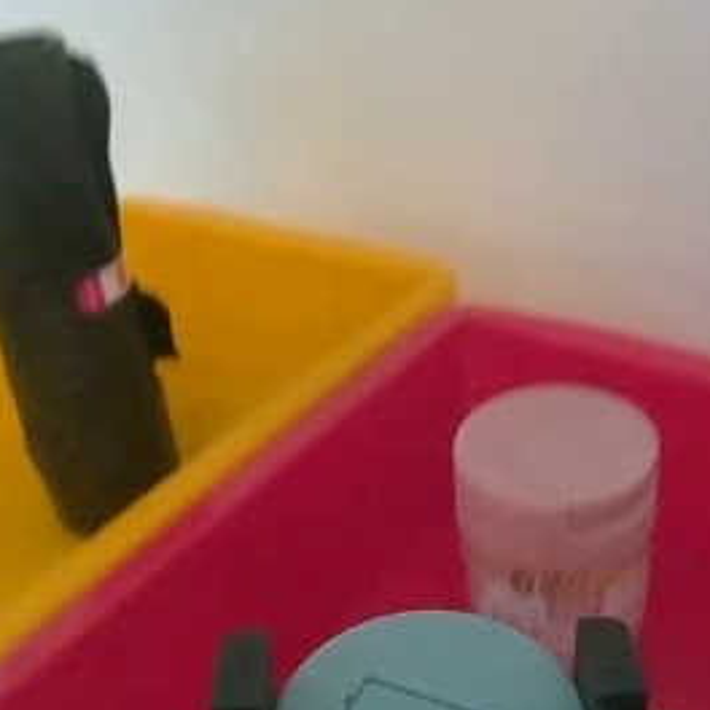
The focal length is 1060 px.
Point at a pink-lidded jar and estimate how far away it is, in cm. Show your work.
Pixel: (555, 455)
Endpoints: (461, 525), (652, 525)
Size in pixels = 652 - 461 = 191 px
Real size ≈ 4.5 cm
Depth = focal length · real size / size in pixels = 1060 · 4.5 / 191 = 25.0 cm
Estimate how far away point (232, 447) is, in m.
0.284
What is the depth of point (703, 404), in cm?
29.8
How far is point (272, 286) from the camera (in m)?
0.398
